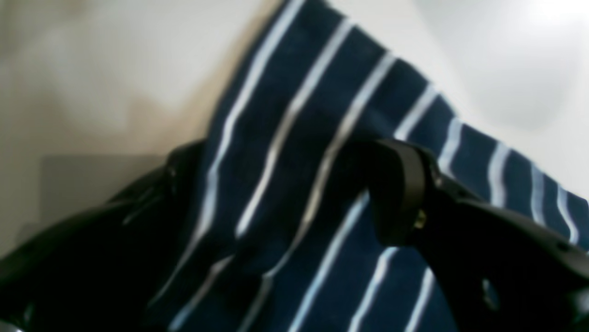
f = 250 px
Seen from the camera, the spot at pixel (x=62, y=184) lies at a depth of 97 mm.
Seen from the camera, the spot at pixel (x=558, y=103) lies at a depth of 134 mm.
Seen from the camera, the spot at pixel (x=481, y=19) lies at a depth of 125 mm.
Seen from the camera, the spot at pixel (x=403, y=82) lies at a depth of 124 mm.
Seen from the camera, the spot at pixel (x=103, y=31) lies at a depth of 98 mm.
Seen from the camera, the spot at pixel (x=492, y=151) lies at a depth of 138 mm.
